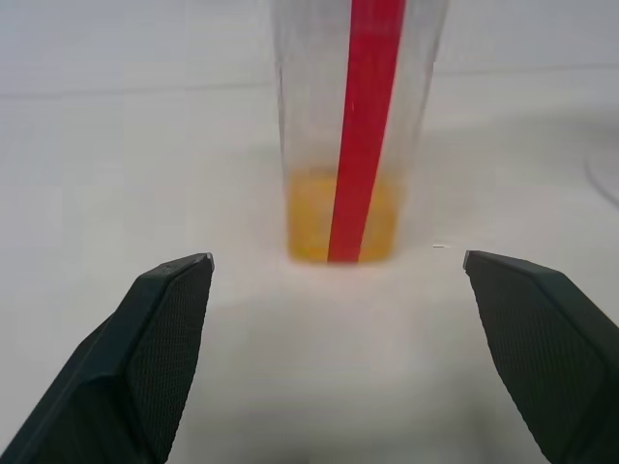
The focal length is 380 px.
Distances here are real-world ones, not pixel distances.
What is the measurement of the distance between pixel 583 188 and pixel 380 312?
0.138m

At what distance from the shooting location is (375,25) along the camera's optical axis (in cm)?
9.7

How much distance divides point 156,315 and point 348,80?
0.080 metres

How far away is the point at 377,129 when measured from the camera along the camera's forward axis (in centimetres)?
11.8

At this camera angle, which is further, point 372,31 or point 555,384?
point 372,31

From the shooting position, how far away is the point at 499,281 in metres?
0.087

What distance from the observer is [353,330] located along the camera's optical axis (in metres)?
0.133

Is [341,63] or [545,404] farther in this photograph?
[341,63]

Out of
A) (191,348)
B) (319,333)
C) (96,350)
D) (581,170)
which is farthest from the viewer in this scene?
(581,170)

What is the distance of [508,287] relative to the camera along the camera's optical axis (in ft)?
0.272

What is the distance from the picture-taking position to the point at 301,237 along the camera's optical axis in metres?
0.160

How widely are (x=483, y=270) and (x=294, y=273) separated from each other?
0.075 metres

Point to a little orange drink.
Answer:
[311,219]

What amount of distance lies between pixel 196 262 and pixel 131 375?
0.118ft

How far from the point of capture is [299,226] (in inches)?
6.26

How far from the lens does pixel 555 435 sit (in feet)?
0.221

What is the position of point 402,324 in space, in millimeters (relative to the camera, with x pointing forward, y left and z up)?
(133, -32, -32)

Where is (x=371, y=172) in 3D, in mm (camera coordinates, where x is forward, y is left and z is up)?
(135, -21, 21)
